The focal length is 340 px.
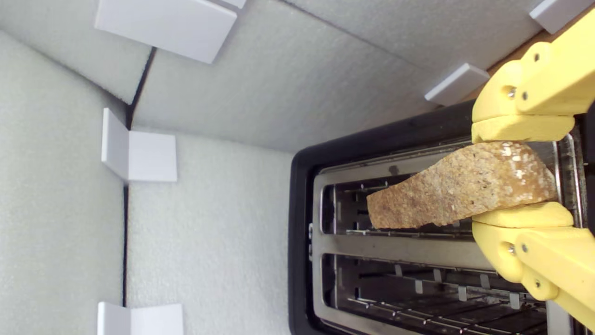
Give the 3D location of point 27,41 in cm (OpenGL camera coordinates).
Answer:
(-25.2, 13.1, -32.8)

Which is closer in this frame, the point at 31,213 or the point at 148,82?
the point at 31,213

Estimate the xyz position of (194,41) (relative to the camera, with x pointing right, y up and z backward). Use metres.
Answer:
(-0.099, 0.143, -0.367)

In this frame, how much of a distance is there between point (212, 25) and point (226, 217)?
0.267 meters

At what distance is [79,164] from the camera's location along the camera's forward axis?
0.359m

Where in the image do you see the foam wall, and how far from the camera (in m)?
(261, 93), 0.470 m

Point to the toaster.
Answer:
(301, 224)

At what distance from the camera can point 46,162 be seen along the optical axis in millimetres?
320

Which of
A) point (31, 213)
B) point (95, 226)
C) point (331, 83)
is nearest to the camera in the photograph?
point (31, 213)

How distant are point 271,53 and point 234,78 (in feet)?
0.197

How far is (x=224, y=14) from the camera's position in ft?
1.127

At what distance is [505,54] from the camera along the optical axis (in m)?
0.481

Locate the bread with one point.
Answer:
[458,193]

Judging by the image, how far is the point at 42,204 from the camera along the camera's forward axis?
305mm

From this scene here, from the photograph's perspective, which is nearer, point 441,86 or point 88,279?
point 88,279

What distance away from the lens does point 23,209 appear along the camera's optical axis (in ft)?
0.936

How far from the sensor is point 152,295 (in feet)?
1.339

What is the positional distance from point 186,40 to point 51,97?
147 mm

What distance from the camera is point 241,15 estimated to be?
353 mm

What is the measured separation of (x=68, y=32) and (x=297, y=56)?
0.242 meters
